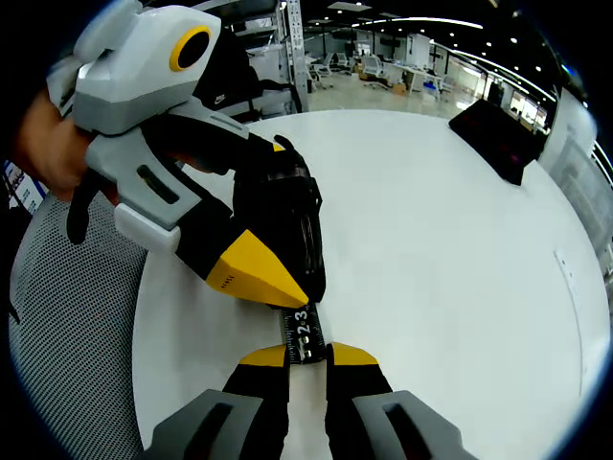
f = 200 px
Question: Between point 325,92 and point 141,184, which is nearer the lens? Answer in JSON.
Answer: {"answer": "point 141,184"}

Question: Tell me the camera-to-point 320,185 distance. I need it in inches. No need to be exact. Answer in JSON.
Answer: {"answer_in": 9}

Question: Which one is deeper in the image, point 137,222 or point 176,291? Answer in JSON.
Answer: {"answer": "point 176,291"}

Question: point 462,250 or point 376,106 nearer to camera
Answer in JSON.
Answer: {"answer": "point 462,250"}

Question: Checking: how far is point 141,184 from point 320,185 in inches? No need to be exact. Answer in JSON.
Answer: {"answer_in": 7}

